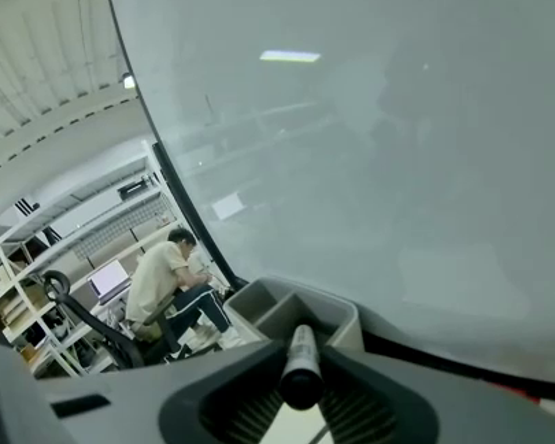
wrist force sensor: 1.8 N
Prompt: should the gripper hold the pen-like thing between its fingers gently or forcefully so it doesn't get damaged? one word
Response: gently

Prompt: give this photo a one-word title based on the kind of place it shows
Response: workspace

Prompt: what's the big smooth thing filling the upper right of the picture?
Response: a whiteboard

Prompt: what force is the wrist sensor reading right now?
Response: 1.8 N

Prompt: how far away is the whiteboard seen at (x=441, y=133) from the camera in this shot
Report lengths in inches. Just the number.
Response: 2.3

